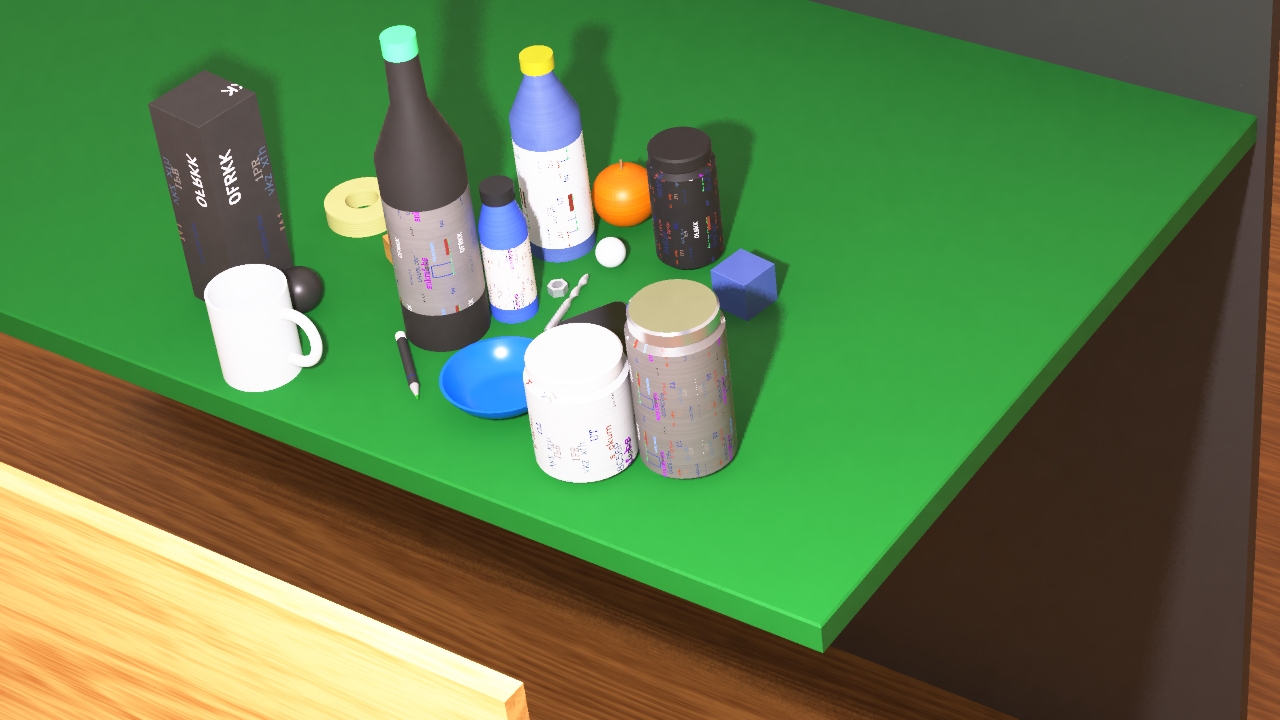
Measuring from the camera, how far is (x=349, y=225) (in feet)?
8.58

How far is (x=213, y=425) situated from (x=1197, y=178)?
69.68 inches

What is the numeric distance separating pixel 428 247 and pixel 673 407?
290 millimetres

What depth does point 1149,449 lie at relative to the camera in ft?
9.71

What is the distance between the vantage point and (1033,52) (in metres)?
2.75

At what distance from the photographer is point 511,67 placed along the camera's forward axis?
9.296ft

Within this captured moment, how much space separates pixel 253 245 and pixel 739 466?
506 mm

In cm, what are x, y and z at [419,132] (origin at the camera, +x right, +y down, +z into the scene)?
(-18.4, -18.9, 234.9)

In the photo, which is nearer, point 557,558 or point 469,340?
point 469,340

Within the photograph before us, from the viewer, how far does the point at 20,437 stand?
3950mm

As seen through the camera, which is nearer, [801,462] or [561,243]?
[801,462]

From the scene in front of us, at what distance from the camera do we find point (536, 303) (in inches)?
98.41

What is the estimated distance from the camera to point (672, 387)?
2237 millimetres

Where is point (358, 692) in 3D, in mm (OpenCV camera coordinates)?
(-186, 220, 1863)

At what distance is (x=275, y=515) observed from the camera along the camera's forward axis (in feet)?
12.34

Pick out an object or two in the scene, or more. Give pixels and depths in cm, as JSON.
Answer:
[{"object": "pen", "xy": [407, 363], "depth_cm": 244.8}, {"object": "box", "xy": [219, 178], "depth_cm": 244.7}]

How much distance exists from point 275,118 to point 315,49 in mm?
129

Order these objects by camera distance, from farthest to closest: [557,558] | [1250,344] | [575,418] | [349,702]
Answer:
1. [557,558]
2. [1250,344]
3. [575,418]
4. [349,702]
